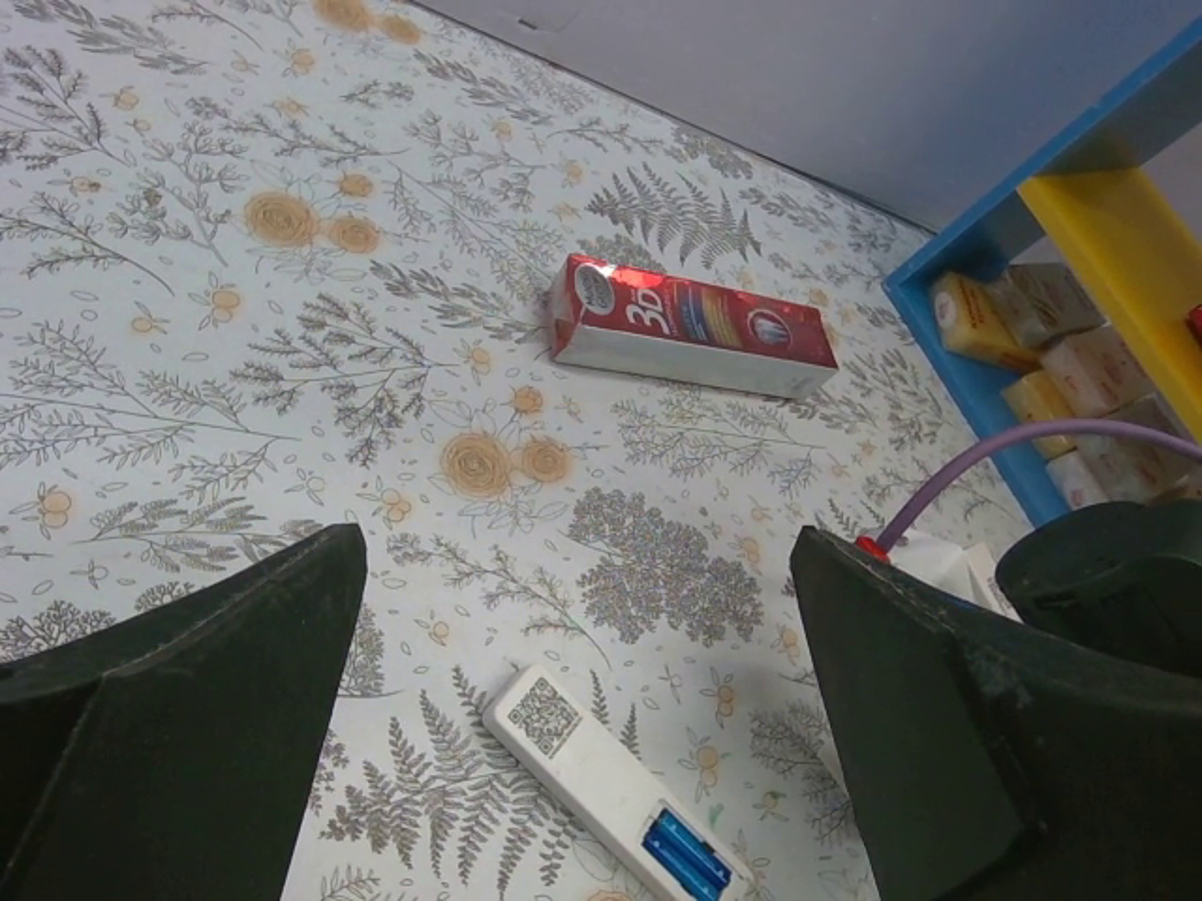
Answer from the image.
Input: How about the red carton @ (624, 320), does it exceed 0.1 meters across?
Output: No
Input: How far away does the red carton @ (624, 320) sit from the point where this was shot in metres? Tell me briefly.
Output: About 0.448 meters from the camera.
